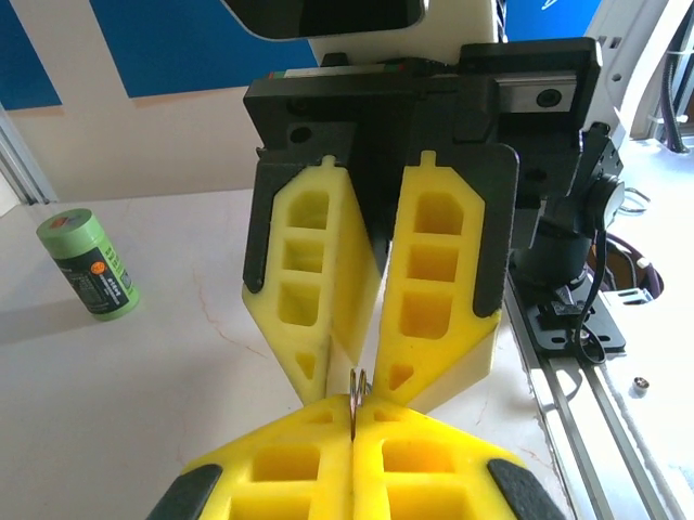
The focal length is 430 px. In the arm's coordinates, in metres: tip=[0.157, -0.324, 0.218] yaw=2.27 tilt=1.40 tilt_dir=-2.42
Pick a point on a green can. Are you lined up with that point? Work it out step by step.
Green can: at (88, 264)
Spot straight below the gripper: below the picture
Gap right in the picture ≈ -0.264 m
Gap up in the picture ≈ 0.264 m
Picture right, in the arm's axes = (cos(yaw), sin(yaw)) = (cos(2.27), sin(2.27)) = (-0.644, 0.765)
Picture up, in the arm's axes = (-sin(yaw), cos(yaw)) = (-0.765, -0.644)
Move = gap right × picture right + gap up × picture up = -0.264 × (-0.644, 0.765) + 0.264 × (-0.765, -0.644) = (-0.032, -0.372) m
Goal = tip + move = (0.157, -0.324) + (-0.032, -0.372) = (0.125, -0.696) m
Length of the move = √((-0.032)² + (-0.372)²) = 0.373 m
Lined up (within 0.02 m)? 0.373 ≥ 0.02, so no
